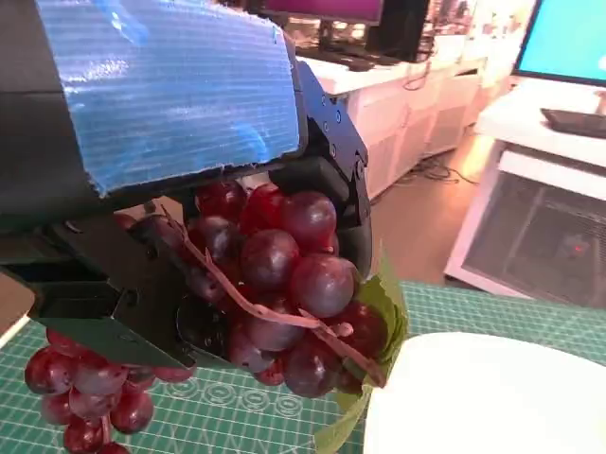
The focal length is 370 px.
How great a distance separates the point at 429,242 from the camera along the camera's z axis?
5.995 ft

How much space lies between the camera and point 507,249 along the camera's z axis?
139.2 cm

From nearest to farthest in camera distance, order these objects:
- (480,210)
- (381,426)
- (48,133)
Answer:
(48,133) → (381,426) → (480,210)

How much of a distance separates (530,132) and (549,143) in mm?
57

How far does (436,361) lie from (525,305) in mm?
196

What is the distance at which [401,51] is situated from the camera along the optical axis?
165.0cm

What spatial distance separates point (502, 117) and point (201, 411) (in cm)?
113.6

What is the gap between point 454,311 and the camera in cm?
39.1

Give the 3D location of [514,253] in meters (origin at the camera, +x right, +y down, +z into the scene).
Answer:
(0.796, 0.092, 1.378)

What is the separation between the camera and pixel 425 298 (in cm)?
40.4

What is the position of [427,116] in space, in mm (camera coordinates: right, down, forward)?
(776, -695, 2283)

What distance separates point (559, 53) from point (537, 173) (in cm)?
31.4

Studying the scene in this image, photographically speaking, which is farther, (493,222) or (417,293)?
(493,222)

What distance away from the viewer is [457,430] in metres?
0.276

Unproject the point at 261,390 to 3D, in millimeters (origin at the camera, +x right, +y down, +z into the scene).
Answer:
(-32, 128, 295)

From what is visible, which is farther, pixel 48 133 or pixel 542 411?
pixel 542 411

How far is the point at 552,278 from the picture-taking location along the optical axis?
1.318 metres

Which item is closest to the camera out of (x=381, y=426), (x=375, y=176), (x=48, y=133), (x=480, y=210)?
(x=48, y=133)

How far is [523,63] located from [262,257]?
120.2 cm

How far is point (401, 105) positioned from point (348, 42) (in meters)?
0.423

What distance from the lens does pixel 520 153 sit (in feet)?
3.518

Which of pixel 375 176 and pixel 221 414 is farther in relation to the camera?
pixel 375 176

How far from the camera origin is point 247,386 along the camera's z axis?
297mm
